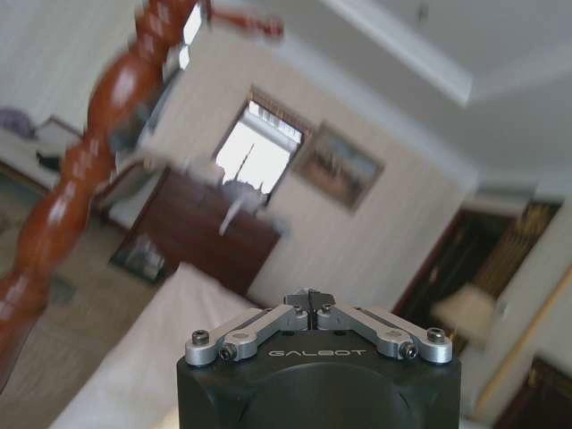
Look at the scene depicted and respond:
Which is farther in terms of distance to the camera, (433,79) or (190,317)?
(433,79)

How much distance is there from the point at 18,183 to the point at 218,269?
6.354 ft

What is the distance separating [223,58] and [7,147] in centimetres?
197.9

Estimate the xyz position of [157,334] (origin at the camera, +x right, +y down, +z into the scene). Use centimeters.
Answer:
(-40.2, 35.8, 108.3)

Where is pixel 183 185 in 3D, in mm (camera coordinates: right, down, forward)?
(-904, -292, 3052)

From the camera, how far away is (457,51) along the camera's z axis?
94.62 inches

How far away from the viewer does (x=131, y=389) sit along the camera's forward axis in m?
0.811

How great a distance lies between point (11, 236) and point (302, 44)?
291.4 cm

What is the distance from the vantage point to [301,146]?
3.589m

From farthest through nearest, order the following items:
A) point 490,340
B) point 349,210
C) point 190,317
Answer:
point 349,210 > point 490,340 > point 190,317

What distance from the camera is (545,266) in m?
2.519

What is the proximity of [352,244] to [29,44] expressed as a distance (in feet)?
12.026

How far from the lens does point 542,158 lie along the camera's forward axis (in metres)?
2.825

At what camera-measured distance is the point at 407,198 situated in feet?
12.525

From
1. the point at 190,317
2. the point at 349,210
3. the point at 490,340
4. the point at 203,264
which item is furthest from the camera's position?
the point at 349,210

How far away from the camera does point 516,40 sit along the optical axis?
79.12 inches

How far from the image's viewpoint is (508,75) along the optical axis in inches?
89.16

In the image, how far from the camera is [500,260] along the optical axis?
2.895 metres

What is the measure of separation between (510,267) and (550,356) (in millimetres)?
793

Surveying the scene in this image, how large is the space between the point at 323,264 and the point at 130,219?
2.042 metres

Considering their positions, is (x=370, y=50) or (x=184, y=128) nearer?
(x=370, y=50)

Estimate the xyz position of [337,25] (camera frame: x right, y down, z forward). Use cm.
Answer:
(38.3, -150.4, 271.7)
